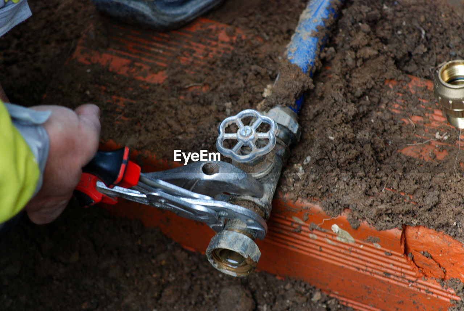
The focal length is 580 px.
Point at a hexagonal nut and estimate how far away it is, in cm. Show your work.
Pixel: (233, 253)
Edges: (209, 244), (257, 262)
Size in the image = sqrt((257 - 209)^2 + (262 - 244)^2) = 51 px
True size ≈ 4.9 cm
Distance from the camera = focal length * true size / size in the image = 580 * 4.9 / 51 = 55.7 cm
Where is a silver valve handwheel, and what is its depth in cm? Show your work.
Pixel: (247, 136)
Edges: (215, 145), (276, 127)
Size in the image = sqrt((276 - 215)^2 + (145 - 127)^2) = 64 px
True size ≈ 6.1 cm
Distance from the camera = focal length * true size / size in the image = 580 * 6.1 / 64 = 55.3 cm
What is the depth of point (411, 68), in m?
0.714
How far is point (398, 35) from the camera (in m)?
0.730
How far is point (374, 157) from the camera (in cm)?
63.3
